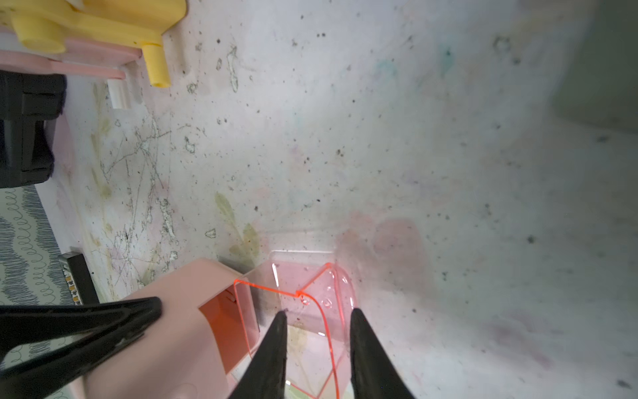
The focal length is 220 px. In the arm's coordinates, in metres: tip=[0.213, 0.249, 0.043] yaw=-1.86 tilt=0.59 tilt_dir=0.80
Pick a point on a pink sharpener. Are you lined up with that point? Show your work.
Pink sharpener: pixel (186, 290)
Where the gripper would land: (346, 284)
Gap right in the image ≈ -0.091 m
Gap up in the image ≈ -0.013 m
Image right, in the arm's axes = (cos(yaw), sin(yaw)) = (cos(-1.86), sin(-1.86)) = (-0.285, -0.958)
Image up, in the arm's axes = (-sin(yaw), cos(yaw)) = (0.958, -0.285)
Move = gap right × image right + gap up × image up = -0.091 × (-0.285, -0.958) + (-0.013) × (0.958, -0.285) = (0.013, 0.091) m
New position = tip + move = (0.213, 0.249) + (0.013, 0.091) = (0.226, 0.340) m
Length of the move = √(0.013² + 0.091²) = 0.092 m
Lined up (within 0.02 m)? 0.092 ≥ 0.02, so no
